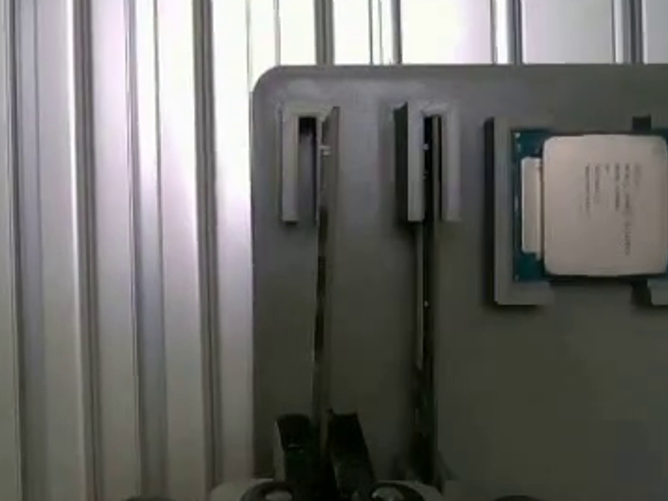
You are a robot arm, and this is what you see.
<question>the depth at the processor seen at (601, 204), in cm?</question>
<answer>22.7 cm</answer>
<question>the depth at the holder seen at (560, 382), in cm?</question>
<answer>24.2 cm</answer>
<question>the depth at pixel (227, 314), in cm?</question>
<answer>24.0 cm</answer>
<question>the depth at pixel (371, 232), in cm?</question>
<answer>23.5 cm</answer>
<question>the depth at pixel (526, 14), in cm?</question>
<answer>24.4 cm</answer>
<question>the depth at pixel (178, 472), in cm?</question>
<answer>24.1 cm</answer>
